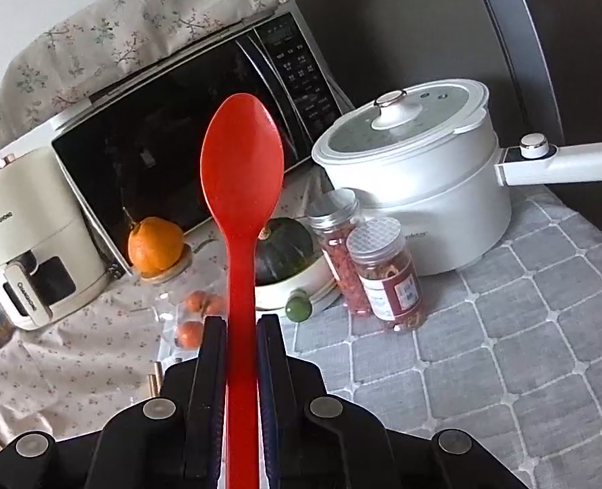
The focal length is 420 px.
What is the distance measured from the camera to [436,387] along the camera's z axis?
361mm

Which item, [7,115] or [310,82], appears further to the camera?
[310,82]

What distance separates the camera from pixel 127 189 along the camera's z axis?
583mm

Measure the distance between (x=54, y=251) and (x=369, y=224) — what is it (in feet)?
1.70

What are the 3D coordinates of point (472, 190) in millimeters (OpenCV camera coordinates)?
(188, -55, 421)

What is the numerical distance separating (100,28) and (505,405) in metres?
0.66

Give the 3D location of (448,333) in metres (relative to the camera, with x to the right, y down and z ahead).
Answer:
(0.155, 0.093, 0.409)

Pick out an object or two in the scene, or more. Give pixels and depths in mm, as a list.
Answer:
- red spoon (241, 220): 126 mm

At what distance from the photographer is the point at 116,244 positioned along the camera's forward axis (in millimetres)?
598

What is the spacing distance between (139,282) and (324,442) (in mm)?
664

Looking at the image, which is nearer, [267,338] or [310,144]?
[267,338]

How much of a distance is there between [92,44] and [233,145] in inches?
20.25

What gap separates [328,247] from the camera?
0.45 m

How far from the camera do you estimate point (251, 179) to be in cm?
12.8

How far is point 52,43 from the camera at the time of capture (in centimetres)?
46.3

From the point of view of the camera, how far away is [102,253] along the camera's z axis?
2.296 ft

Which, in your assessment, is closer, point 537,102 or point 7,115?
point 7,115

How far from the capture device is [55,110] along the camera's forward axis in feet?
1.55
